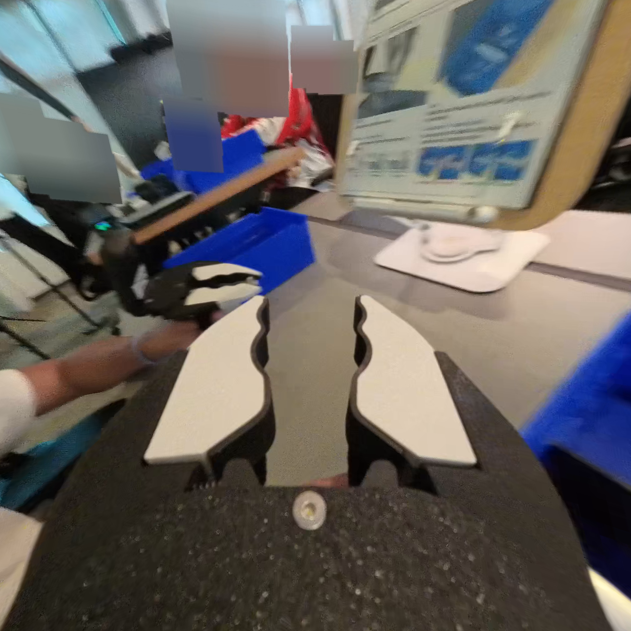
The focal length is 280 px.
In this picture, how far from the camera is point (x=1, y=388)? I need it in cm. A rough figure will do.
41 cm
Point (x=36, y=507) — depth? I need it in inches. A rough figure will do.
17 in
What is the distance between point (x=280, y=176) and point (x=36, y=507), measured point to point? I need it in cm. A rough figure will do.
146 cm
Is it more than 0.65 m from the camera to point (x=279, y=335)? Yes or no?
No
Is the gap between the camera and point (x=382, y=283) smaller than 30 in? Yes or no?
Yes
